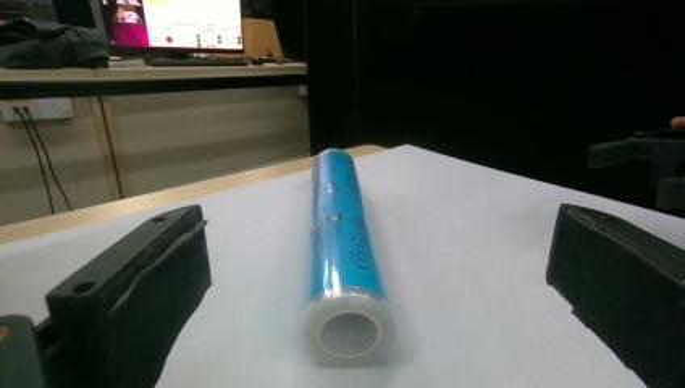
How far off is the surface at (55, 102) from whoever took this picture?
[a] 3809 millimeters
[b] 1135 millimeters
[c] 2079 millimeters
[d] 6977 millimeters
b
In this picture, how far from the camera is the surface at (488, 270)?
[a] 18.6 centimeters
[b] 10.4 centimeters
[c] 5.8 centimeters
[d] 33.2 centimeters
d
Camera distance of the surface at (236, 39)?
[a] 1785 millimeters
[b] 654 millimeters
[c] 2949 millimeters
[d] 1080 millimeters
a
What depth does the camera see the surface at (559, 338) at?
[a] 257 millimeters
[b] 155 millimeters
a
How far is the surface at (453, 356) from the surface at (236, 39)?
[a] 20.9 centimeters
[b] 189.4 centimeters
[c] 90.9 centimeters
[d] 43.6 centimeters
b
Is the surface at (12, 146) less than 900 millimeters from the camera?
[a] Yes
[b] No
b
